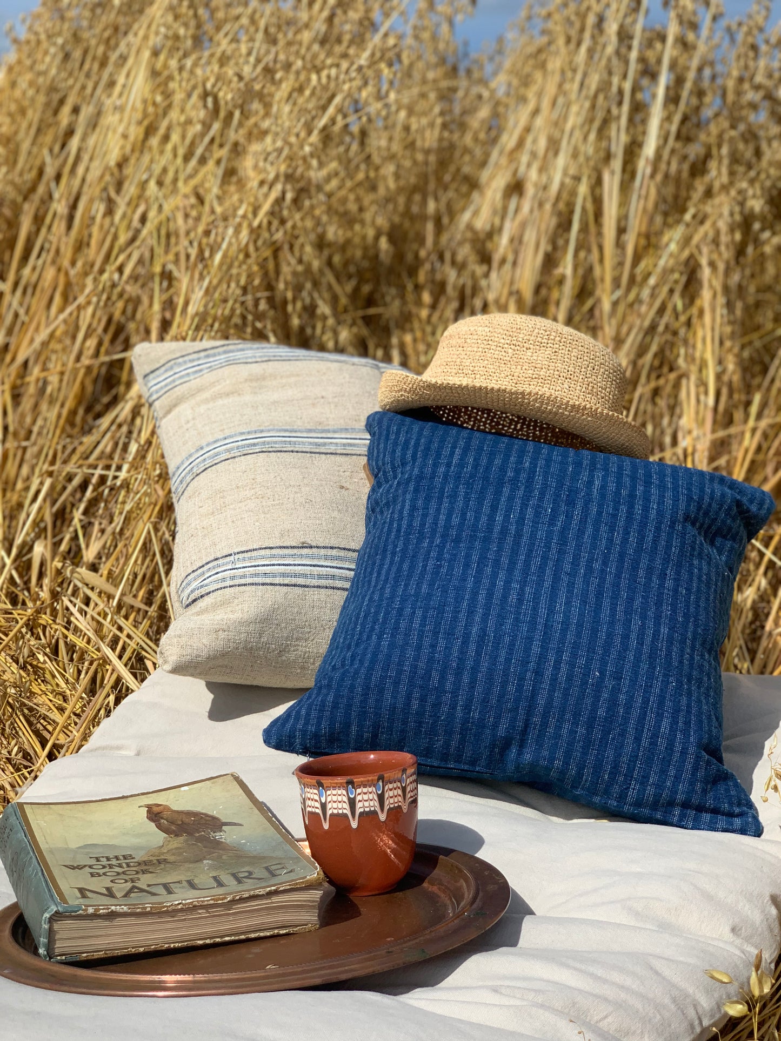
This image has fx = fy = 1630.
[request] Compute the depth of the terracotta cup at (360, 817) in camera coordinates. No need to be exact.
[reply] Roughly 1.40 metres from the viewpoint.
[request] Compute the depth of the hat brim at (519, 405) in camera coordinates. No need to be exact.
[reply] Roughly 1.83 metres from the viewpoint.
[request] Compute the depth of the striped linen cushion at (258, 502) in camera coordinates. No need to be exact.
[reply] Roughly 1.89 metres from the viewpoint.
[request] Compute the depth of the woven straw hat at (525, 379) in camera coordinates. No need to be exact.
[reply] Roughly 1.85 metres from the viewpoint.
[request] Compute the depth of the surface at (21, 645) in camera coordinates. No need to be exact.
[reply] Roughly 2.06 metres from the viewpoint.
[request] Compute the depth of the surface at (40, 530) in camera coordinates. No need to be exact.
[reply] Roughly 2.31 metres from the viewpoint.
